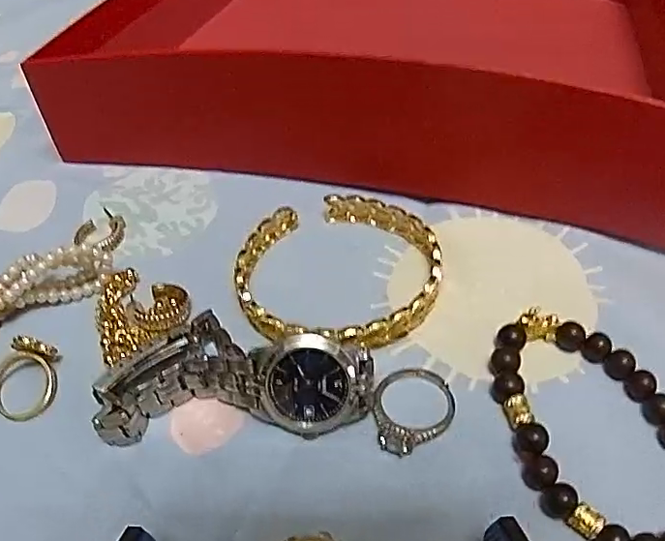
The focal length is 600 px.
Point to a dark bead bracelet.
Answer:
[606, 434]

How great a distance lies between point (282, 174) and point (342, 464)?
0.352 ft

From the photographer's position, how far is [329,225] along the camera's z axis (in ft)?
0.618

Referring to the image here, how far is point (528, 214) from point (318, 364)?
9.0 cm

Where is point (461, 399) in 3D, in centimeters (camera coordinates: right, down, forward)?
(3.2, 3.1, 14.2)

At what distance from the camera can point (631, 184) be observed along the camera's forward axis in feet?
0.524

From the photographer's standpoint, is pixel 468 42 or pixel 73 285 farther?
pixel 468 42

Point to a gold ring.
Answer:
[25, 385]

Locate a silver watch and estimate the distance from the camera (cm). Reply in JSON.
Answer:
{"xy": [277, 380], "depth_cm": 13.6}

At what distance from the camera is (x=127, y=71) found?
0.615 feet

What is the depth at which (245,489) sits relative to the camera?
0.128m

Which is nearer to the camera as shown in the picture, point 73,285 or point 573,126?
point 573,126

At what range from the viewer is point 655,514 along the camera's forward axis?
11.7 cm

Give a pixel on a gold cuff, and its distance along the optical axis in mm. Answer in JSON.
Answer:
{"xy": [340, 279], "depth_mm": 173}

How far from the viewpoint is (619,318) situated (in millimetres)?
157

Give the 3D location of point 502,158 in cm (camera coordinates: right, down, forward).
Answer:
(5.0, -3.4, 17.1)

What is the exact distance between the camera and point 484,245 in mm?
177

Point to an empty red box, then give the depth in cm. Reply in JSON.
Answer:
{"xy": [374, 105], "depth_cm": 17.2}

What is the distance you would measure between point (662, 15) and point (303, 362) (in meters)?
0.229

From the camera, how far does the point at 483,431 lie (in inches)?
5.34

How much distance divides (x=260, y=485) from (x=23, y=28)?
0.392 meters

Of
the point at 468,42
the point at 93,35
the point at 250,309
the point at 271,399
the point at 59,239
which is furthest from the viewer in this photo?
the point at 468,42

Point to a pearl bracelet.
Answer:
[15, 298]
